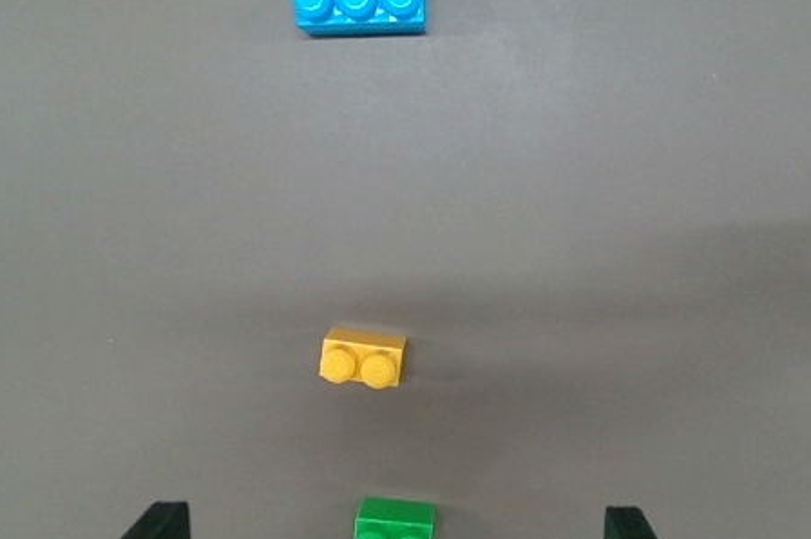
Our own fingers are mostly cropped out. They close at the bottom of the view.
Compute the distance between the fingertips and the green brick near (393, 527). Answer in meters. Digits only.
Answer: 0.434
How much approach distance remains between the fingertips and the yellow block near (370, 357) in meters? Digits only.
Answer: 0.371
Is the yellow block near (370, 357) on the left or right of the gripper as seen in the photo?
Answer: left
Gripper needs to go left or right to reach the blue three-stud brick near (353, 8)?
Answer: left
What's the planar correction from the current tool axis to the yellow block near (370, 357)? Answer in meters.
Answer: 0.048 left, 0.048 down
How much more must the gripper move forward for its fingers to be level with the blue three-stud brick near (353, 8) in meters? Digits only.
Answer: 0.361
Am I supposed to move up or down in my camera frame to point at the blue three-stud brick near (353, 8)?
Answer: up
